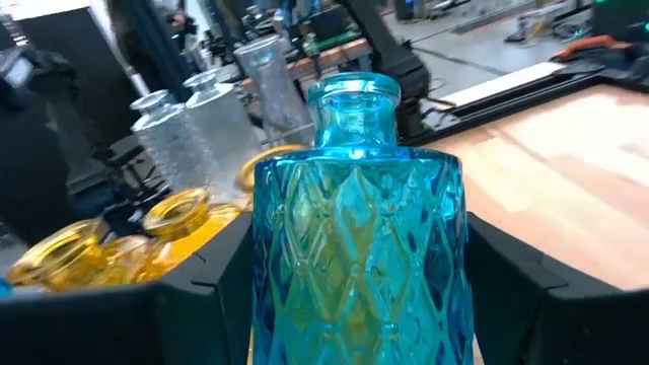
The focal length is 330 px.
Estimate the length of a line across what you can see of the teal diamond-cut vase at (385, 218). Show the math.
Actual size ≈ 5.7 cm
Edges: (253, 218), (465, 218)
Apparent size = 465 - 253 = 212 px
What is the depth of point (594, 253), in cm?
34.3
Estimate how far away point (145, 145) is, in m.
0.33
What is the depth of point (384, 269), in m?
0.07
